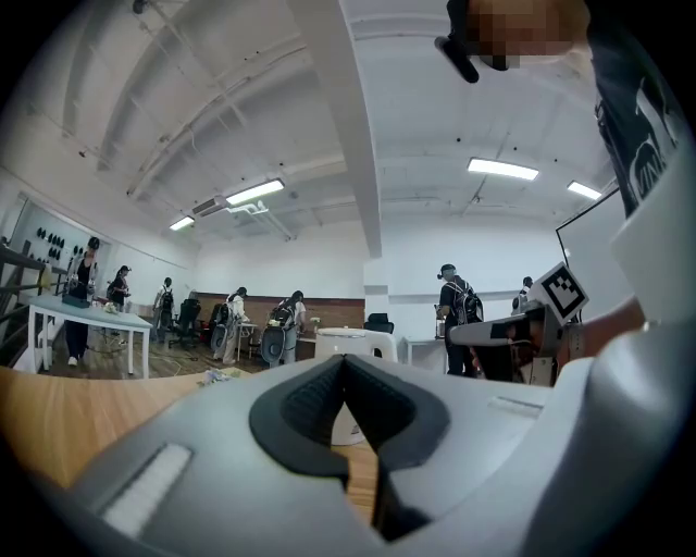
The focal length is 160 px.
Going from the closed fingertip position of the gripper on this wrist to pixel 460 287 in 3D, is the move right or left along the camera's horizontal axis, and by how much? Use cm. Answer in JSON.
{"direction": "right", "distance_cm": 141.5}

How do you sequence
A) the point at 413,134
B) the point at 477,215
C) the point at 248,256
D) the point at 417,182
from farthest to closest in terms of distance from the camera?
the point at 248,256 → the point at 477,215 → the point at 417,182 → the point at 413,134

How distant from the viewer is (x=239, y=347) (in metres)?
2.964

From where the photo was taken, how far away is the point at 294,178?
2582 mm

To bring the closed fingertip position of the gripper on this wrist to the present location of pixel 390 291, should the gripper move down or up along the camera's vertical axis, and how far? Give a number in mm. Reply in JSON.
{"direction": "down", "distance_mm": 238}

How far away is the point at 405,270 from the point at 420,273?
1.004 feet

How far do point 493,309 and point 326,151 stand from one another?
4.173 m

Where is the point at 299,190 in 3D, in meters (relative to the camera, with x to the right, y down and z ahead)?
(-0.893, -1.641, 2.895)

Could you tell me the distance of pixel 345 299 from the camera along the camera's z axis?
3.268 m

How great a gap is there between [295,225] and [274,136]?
86.10 inches

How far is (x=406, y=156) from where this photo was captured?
2.084 m

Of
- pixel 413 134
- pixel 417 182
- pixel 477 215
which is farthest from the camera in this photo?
pixel 477 215

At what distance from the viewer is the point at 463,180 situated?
236.4 cm

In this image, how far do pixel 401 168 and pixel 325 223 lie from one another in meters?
2.104

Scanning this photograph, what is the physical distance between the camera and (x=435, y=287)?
2.925m

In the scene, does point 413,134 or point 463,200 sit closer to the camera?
point 413,134

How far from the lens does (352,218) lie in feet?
11.869

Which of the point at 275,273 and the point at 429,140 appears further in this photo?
the point at 275,273

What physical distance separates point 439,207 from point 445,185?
49.2 centimetres

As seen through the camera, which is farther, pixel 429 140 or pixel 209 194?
pixel 209 194

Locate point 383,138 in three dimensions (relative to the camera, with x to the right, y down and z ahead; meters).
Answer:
(0.559, -2.059, 2.005)

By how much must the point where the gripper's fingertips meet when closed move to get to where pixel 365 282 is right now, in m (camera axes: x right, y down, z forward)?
(0.350, 0.061, 2.818)

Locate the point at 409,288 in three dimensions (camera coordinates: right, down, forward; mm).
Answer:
(1220, 248, 3031)

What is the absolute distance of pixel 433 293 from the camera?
2906 millimetres

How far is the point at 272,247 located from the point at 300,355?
268.3 cm

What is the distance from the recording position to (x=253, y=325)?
3.296 metres

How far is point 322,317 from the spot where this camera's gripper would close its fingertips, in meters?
3.283
